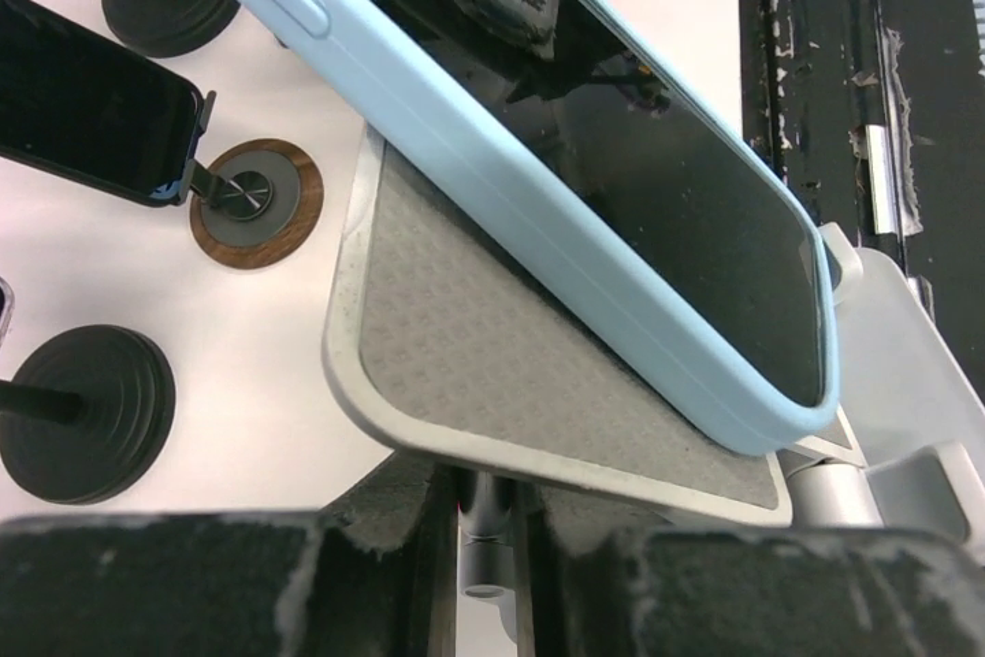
[request] Would the gripper fingertips overshoot the phone stand seen at <82, 404> given a forward move of 0.05 meters?
[reply] no
[request] Toward the dark phone seen at <617, 130>, how far does the phone stand seen at <82, 404> need to go in each camera direction: left/right, up/down, forward/back? Use m. Use signs: + is right and up and forward.
[reply] [0.272, 0.078, -0.259]
[request] Which direction, right or left, would a robot push the blue phone seen at <532, 108> to get it to the phone stand seen at <82, 404>?
[reply] left
